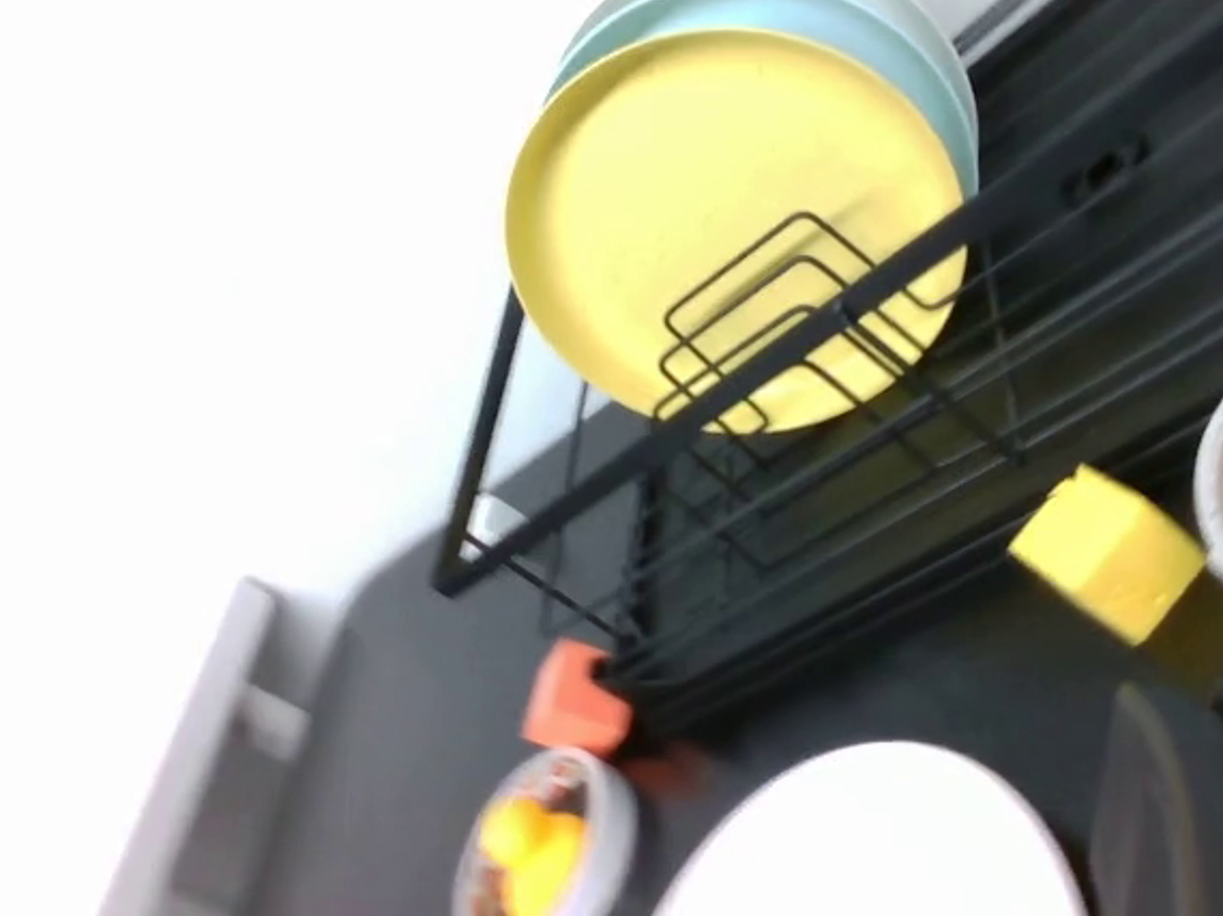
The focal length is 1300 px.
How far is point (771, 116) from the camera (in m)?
0.529
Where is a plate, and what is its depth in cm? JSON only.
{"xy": [683, 149], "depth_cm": 54.1}
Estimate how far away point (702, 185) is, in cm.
55.1
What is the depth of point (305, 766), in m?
0.826
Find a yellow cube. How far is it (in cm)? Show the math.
Position in the image: (1099, 539)
Edges: (1072, 599), (1148, 502)
Size in the image = sqrt((1148 - 1072)^2 + (599 - 502)^2) = 123 px
Real size ≈ 3.9 cm
Distance = focal length * real size / size in the image = 1300 * 3.9 / 123 = 41.2 cm
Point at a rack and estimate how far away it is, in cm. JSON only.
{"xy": [1170, 213], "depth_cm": 51.8}
